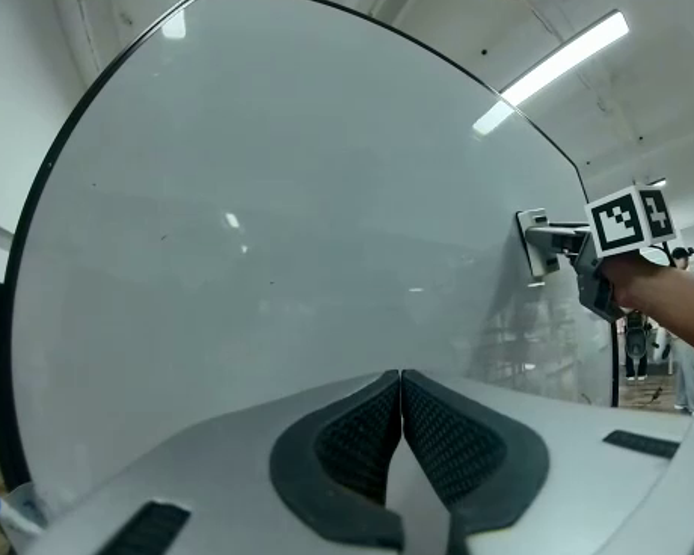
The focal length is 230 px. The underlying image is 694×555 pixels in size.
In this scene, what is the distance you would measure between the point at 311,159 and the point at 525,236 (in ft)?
1.098

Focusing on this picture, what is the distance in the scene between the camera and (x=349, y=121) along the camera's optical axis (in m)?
0.237

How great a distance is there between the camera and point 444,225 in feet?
0.831

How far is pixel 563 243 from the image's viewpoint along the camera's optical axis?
227mm

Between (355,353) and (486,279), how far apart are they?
19.6cm

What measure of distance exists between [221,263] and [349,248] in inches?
4.35

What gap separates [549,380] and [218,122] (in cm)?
58.8

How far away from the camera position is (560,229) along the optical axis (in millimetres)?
228

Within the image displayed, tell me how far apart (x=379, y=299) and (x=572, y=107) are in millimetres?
3512

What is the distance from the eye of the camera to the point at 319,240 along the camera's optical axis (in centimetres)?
20.6

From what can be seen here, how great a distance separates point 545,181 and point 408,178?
42.8 cm

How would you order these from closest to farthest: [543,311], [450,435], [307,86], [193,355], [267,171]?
[450,435]
[193,355]
[267,171]
[307,86]
[543,311]

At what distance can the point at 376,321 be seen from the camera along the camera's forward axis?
0.685 feet

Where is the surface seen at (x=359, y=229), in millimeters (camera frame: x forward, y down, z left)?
(219, -46, -12)

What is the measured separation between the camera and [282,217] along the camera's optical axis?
0.653 ft

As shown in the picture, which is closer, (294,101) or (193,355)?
(193,355)

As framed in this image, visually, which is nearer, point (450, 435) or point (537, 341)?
point (450, 435)

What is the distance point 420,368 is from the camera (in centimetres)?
21.4

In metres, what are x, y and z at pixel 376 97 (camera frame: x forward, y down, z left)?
(0.257, -0.246, -0.031)

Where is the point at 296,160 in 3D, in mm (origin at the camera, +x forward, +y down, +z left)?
(211, -114, 53)

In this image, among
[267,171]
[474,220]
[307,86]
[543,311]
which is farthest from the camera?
[543,311]

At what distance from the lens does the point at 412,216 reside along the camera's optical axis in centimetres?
24.1
